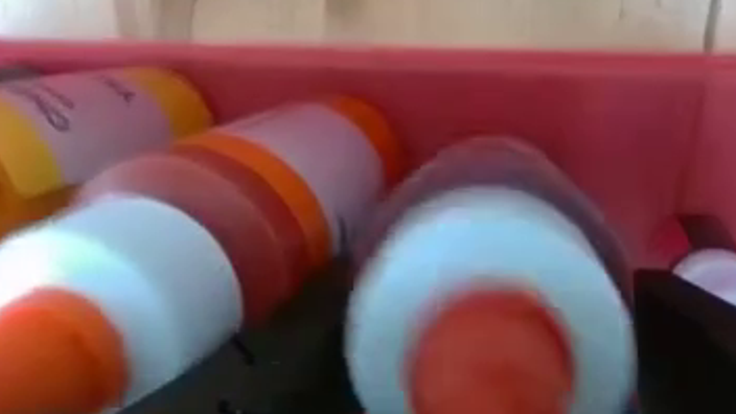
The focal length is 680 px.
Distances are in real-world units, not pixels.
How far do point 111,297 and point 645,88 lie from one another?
11.6 centimetres

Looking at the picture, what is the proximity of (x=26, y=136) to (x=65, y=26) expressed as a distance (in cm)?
7.6

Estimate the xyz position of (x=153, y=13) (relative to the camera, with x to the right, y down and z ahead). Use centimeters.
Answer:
(-5.2, -4.8, 17.2)

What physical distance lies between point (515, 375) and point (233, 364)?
0.028m

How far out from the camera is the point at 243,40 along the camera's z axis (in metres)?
0.167

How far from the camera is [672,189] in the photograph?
0.483ft

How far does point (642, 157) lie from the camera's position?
14.7cm

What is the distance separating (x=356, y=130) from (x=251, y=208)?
52 millimetres

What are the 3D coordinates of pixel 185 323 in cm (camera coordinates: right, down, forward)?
(-2.0, 1.3, 7.9)

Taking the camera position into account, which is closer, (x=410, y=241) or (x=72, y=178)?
(x=410, y=241)

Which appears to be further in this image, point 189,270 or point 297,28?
point 297,28

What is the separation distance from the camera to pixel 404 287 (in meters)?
0.078

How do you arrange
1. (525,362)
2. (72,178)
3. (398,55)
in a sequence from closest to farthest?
(525,362), (72,178), (398,55)

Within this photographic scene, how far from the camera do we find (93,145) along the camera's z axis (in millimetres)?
128

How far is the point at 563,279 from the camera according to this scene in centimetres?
7.5

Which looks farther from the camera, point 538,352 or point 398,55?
point 398,55

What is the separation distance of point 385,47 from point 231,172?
7.3 cm

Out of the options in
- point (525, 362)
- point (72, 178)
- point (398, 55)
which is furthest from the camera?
point (398, 55)

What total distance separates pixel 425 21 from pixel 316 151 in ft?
0.175

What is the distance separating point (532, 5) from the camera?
0.146m

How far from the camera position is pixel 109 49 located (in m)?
0.177

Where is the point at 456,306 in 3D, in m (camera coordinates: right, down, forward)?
(0.010, 0.011, 0.075)

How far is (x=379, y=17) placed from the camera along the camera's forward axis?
0.156 meters
